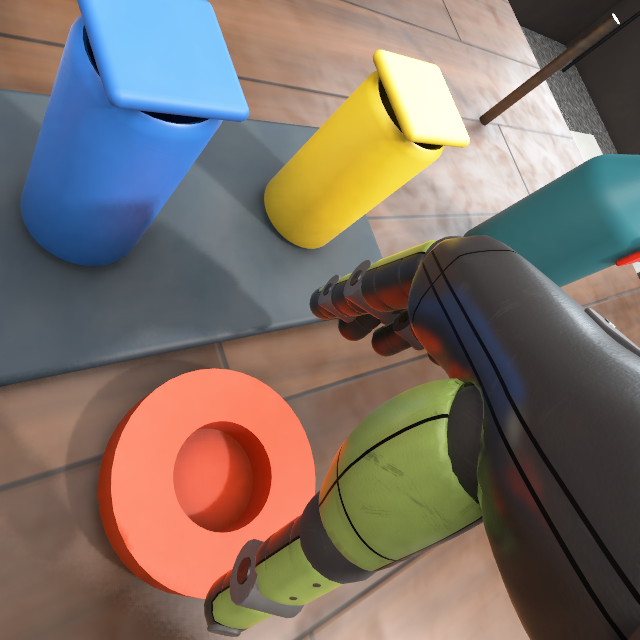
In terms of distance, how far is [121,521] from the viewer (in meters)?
0.185

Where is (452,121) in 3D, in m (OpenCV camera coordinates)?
(0.059, -0.088, 0.231)

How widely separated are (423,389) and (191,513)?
15.1 centimetres

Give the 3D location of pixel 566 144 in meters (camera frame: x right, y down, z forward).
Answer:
(0.293, -0.208, 0.618)

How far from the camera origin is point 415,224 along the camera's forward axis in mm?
383

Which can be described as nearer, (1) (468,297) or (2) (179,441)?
(1) (468,297)

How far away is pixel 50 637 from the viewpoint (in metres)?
0.177

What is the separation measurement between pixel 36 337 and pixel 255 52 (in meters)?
0.243

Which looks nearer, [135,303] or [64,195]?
[64,195]

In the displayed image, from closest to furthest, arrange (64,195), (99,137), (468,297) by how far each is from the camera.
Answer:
1. (468,297)
2. (99,137)
3. (64,195)

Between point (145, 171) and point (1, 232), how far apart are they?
82 mm

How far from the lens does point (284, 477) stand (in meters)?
0.229

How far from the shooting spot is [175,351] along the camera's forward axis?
23.9 centimetres

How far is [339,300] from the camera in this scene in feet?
0.639

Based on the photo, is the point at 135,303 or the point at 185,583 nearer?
the point at 185,583

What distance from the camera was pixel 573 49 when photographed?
0.433 m

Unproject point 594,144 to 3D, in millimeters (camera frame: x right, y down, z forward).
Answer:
(1474, -942, 2796)

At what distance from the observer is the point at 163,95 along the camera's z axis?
0.460 feet

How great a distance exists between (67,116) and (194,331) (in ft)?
0.356

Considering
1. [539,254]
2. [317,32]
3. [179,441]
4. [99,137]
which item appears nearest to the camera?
[99,137]

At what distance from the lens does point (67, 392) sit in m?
0.206

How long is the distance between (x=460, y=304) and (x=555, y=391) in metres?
0.035

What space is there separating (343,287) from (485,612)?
0.221m
